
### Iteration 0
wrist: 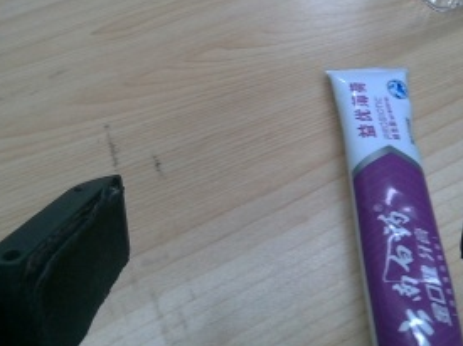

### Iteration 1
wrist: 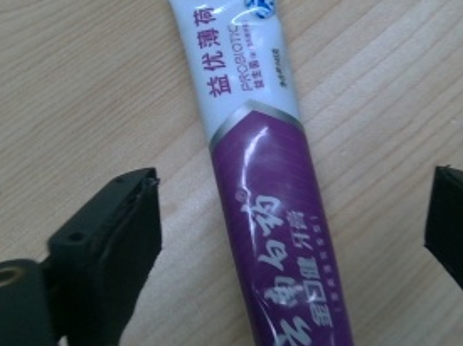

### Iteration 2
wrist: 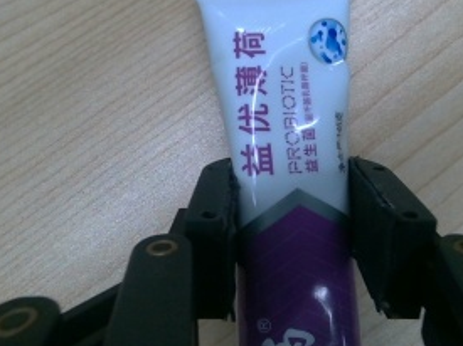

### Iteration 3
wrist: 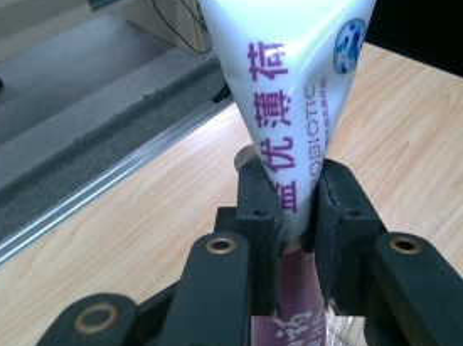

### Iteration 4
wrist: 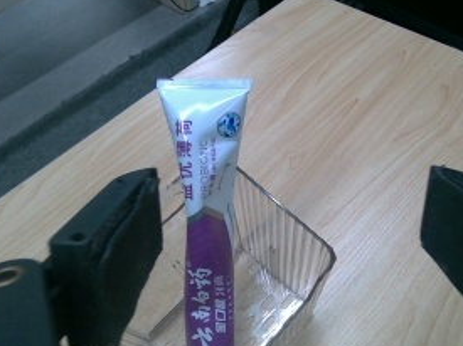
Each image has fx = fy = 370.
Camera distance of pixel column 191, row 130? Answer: Approximately 6.7 inches.
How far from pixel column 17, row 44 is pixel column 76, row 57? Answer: ~12.2 inches
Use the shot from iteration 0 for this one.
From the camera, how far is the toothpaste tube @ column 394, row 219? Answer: Approximately 5.7 inches.
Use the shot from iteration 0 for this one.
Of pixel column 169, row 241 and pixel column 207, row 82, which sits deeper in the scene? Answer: The farther one is pixel column 207, row 82.
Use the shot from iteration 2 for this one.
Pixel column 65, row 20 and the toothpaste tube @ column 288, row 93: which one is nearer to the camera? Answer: The toothpaste tube @ column 288, row 93 is in front.
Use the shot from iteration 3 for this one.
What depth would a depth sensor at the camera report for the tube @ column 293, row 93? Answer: Estimated at 3.0 inches.
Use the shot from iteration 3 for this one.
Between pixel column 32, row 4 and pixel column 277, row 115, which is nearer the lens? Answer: The closer one is pixel column 277, row 115.
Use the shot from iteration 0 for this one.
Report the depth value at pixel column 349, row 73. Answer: About 7.7 inches.
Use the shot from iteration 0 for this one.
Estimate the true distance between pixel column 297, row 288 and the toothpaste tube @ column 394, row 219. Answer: Looks like 2.0 inches.
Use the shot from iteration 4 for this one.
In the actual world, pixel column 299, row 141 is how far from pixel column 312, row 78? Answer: Looks like 3.7 inches.
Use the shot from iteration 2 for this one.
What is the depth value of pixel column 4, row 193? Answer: Close to 4.6 inches.
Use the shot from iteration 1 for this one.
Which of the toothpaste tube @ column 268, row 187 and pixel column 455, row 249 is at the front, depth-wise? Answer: Closer: pixel column 455, row 249
